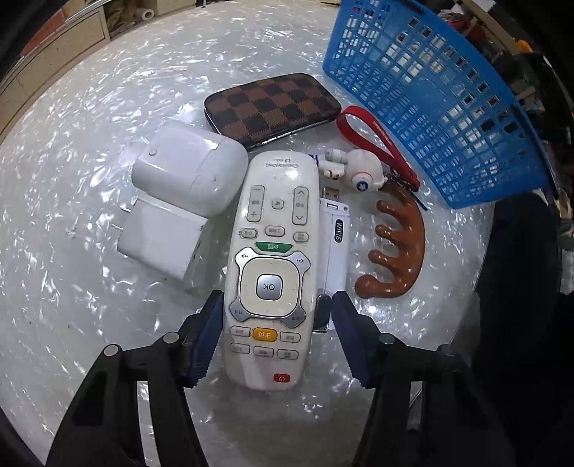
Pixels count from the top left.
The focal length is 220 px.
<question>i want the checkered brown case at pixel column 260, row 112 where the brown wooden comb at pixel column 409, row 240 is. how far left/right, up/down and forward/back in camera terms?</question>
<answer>right by 4.4 inches; down by 3.6 inches; forward by 0.3 inches</answer>
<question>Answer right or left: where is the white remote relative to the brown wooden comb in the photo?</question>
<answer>left</answer>
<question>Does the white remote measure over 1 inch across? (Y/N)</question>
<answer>Y</answer>
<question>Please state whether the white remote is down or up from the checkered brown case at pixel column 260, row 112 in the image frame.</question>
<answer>down</answer>
